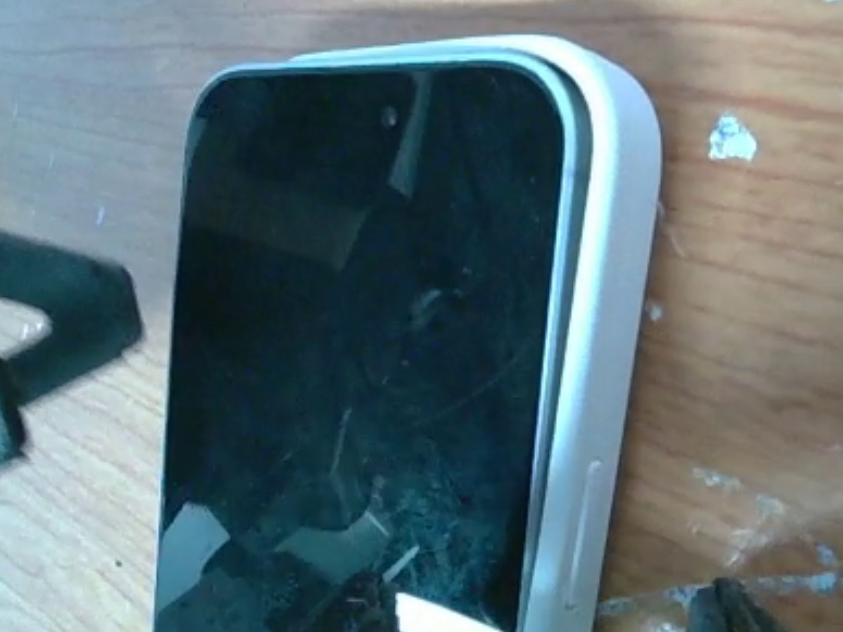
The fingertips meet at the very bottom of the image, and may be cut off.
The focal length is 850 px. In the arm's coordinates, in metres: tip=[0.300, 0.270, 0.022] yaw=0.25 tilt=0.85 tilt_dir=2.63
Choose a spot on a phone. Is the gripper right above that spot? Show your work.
Phone: at (420, 220)
Spot straight below the gripper: (556, 607)
Gap right in the image ≈ -0.016 m
Gap up in the image ≈ 0.046 m
Image right, in the arm's axes = (cos(yaw), sin(yaw)) = (cos(0.25), sin(0.25)) = (0.969, 0.247)
Image up, in the arm's axes = (-sin(yaw), cos(yaw)) = (-0.247, 0.969)
Move = gap right * image right + gap up * image up = -0.016 * (0.969, 0.247) + 0.046 * (-0.247, 0.969) = (-0.027, 0.041) m
Target = tip + move = (0.300, 0.270) + (-0.027, 0.041) = (0.273, 0.311) m
Distance to move = sqrt((-0.027)^2 + 0.041^2) = 0.049 m
Lined up (within 0.02 m)? 0.049 >= 0.02, so no
